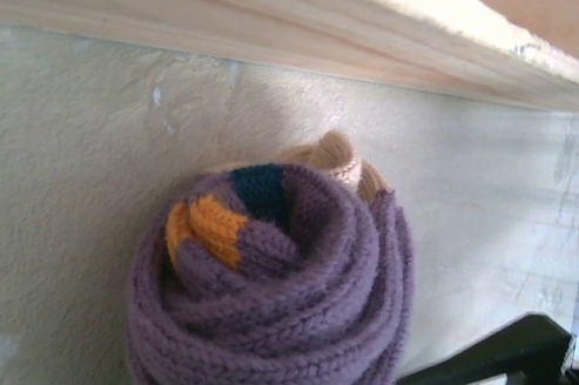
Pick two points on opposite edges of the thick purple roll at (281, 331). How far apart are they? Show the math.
Physical size ≈ 4.3 cm
Edge pixels: (128, 331), (405, 331)
Apparent size = 405 − 128 = 277 px
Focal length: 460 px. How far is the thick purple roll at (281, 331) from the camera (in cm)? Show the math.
Depth = focal length × physical size ÷ apparent size = 460 × 4.3 ÷ 277 = 7.1 cm
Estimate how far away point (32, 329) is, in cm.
7.9
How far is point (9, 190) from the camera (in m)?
0.073
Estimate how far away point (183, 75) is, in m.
0.093
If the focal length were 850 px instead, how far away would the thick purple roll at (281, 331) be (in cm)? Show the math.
Depth = focal length × physical size ÷ apparent size = 850 × 4.3 ÷ 277 = 13.2 cm
